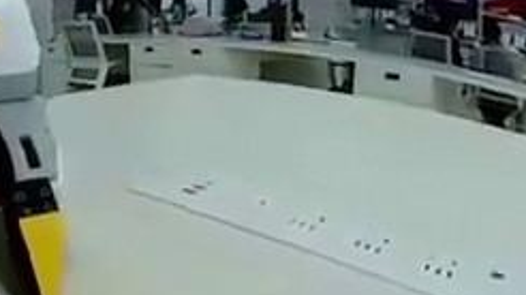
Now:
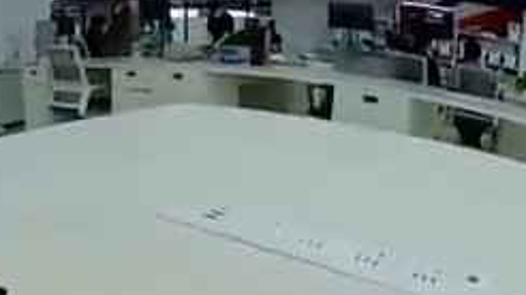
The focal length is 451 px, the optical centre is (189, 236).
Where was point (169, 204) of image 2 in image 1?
[151, 179]
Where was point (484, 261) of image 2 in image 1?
[503, 253]
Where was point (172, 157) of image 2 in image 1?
[167, 129]
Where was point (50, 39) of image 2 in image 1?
[68, 16]
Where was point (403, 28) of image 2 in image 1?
[427, 8]
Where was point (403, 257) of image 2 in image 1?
[413, 245]
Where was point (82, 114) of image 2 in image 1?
[97, 88]
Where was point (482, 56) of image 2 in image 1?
[506, 38]
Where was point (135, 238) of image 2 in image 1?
[103, 217]
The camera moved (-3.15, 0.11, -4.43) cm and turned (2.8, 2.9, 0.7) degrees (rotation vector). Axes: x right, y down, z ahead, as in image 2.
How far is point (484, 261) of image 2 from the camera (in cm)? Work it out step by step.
Match in image 1: (503, 253)
Lens distortion: too large to triangulate
Depth by eye ≈ 29.6 cm
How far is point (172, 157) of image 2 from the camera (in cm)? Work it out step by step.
Match in image 1: (167, 129)
Lens distortion: small
With the camera's turn undone = (167, 129) rotated by (-2.8, -2.9, -0.7) degrees = (143, 152)
Parallax in x = 143 − 172 = -29 px
Pixels from centre = 143 − 189 = -46 px
Depth = (focal length × move right − pixels from centre × move ahead) / parallax = (451 × (-3.15) − (-46) × (-4.43)) / (-29) = (-1420.65 − 203.78) / (-29) = -1624.43 / (-29) = 56.0 cm
